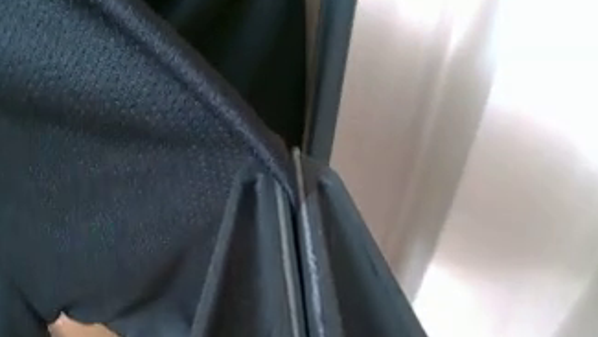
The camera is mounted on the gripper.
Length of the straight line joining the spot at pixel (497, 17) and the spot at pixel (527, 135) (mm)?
103
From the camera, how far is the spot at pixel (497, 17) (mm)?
480
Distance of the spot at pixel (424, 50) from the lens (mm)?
543
